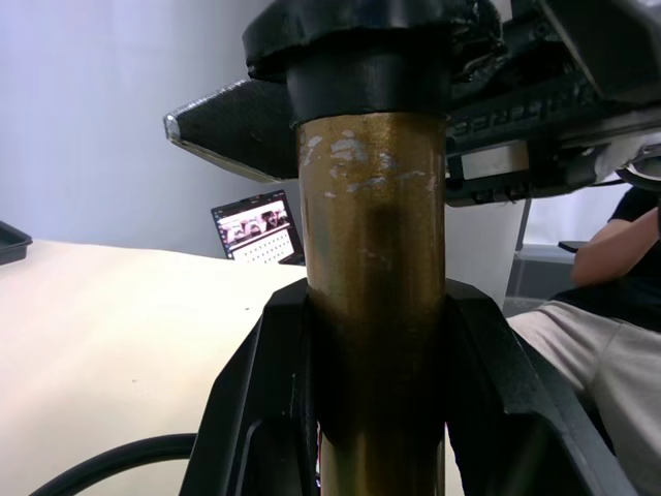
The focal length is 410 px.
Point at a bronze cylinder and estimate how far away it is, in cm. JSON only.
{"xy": [370, 169], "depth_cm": 6.6}
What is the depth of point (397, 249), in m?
0.068
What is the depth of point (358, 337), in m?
0.072
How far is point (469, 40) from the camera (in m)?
0.064
